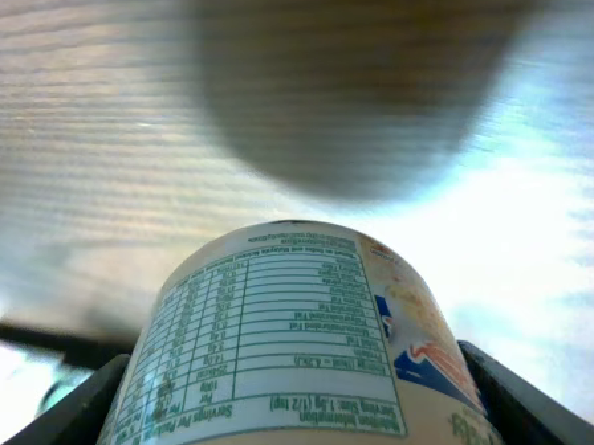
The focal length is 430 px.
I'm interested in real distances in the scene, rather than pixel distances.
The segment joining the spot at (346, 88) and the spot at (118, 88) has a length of 6 centimeters.
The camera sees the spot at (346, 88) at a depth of 9 centimeters.
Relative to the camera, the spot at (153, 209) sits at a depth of 15 centimeters.
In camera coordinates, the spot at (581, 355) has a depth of 18 centimeters.
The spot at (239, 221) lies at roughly 15 centimeters from the camera.
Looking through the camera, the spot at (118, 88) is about 10 centimeters away.
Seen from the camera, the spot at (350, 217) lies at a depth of 13 centimeters.
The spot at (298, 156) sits 11 centimeters from the camera.
